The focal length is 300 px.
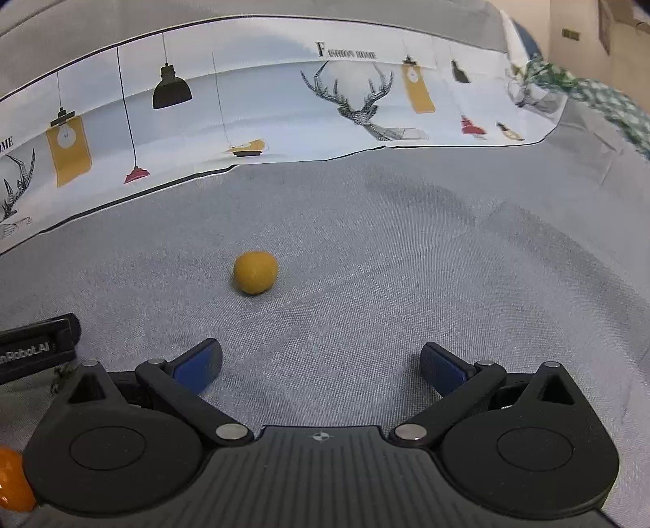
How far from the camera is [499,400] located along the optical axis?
76 mm

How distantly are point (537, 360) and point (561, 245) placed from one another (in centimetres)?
14.3

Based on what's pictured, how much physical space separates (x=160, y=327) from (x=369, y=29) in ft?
1.947

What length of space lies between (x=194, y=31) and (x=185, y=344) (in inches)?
17.15

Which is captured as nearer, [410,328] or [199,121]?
[410,328]

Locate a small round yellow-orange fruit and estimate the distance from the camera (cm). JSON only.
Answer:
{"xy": [255, 272], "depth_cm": 17.6}

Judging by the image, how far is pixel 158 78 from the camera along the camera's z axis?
0.320 m

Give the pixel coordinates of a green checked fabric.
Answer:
(601, 101)

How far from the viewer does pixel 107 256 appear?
0.203m

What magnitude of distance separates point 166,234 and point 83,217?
138 mm

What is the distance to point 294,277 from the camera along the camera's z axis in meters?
0.191

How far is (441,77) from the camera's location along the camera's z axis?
53.8 centimetres

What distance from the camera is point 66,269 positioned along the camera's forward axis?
0.188 meters

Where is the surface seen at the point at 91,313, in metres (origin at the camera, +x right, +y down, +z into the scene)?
(-0.153, 0.027, 0.157)

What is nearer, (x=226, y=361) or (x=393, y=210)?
(x=226, y=361)

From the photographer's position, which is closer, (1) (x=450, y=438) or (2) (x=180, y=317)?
(1) (x=450, y=438)

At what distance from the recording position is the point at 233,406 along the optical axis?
12.3cm

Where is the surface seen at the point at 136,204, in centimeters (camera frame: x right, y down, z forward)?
(-19.2, -7.0, 26.6)

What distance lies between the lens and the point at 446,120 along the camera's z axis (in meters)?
0.538
